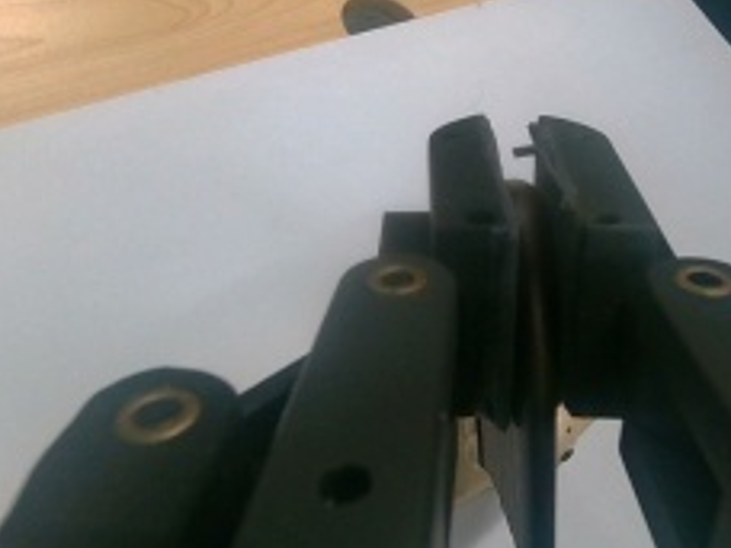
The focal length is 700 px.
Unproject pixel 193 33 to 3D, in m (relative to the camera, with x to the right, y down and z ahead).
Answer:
(-0.084, -0.120, 0.357)

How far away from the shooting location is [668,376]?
0.233 ft

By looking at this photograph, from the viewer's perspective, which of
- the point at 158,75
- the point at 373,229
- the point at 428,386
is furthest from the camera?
the point at 158,75

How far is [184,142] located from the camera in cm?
30.4

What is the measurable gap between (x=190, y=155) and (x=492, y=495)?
0.19m

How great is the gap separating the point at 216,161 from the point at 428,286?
0.24m

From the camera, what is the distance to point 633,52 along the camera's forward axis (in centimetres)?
43.2

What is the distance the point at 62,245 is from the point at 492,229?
0.727ft

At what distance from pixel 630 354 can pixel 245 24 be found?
0.33m

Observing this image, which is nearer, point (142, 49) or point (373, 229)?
point (373, 229)

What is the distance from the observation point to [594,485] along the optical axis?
28.7 cm

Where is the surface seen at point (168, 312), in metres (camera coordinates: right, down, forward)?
(-0.071, 0.014, 0.270)

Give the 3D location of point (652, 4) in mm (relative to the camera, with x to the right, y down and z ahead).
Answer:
(204, -193, 466)

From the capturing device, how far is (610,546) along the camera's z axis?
27.7 centimetres

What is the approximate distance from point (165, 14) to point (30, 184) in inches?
5.02

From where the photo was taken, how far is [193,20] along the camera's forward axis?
1.183 feet

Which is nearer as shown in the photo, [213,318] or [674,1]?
[213,318]

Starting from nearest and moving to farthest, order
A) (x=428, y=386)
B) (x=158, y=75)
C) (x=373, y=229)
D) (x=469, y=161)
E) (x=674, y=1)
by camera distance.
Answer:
(x=428, y=386) → (x=469, y=161) → (x=373, y=229) → (x=158, y=75) → (x=674, y=1)

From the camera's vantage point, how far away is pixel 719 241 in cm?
37.7

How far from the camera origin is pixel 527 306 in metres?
0.09

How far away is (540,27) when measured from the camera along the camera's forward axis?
41.4 cm

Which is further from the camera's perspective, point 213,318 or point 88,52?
point 88,52

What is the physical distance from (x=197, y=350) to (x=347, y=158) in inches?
4.48
